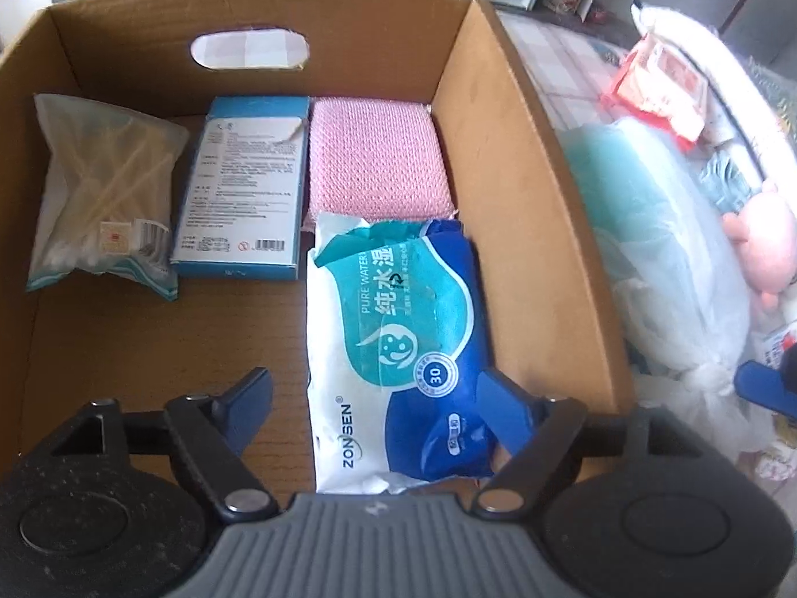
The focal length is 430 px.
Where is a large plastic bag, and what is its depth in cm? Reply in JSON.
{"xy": [659, 229], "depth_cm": 18.6}
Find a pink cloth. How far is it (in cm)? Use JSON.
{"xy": [380, 160], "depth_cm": 25.3}
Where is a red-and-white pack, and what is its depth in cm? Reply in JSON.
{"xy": [659, 85], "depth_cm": 35.5}
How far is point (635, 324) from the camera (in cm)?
17.2
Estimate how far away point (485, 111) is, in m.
0.22
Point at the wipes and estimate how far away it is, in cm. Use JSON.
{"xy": [400, 349], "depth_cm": 18.4}
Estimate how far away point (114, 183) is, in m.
0.20
